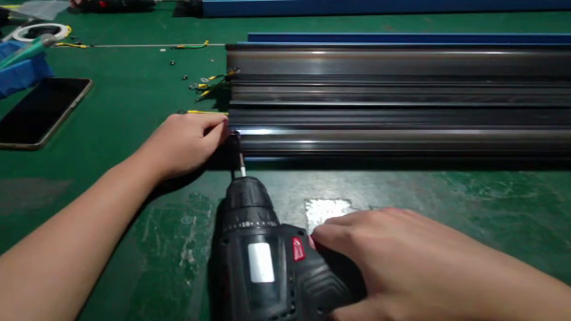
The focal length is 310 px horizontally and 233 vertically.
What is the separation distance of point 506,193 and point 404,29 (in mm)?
502

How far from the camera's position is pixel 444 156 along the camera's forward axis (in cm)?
38.4

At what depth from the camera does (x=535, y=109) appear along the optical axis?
15.68 inches

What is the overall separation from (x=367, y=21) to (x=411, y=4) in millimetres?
96

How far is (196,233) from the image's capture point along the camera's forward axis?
0.944 feet

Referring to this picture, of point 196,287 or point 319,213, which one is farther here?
point 319,213

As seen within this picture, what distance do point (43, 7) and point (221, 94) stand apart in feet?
1.969

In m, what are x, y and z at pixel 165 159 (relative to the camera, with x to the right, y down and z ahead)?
(-0.110, 0.000, 0.275)

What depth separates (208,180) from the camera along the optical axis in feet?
1.072

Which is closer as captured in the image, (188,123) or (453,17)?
(188,123)

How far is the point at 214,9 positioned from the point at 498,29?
61.1 centimetres

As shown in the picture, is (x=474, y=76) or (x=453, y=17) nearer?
(x=474, y=76)

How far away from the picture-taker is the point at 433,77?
438mm

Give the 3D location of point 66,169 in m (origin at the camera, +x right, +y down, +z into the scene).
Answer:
(-0.240, 0.015, 0.313)

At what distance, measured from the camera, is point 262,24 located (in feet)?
2.014

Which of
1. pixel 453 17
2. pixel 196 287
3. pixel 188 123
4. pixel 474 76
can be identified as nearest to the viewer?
pixel 196 287

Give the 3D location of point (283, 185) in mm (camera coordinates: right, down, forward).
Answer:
(-4, 33, 335)

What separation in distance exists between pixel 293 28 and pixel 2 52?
529mm

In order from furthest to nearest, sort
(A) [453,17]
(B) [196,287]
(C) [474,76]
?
(A) [453,17] > (C) [474,76] > (B) [196,287]

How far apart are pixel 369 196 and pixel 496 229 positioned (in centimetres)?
10.9

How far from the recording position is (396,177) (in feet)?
1.182

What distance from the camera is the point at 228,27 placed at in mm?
586

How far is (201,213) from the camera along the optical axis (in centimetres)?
30.0
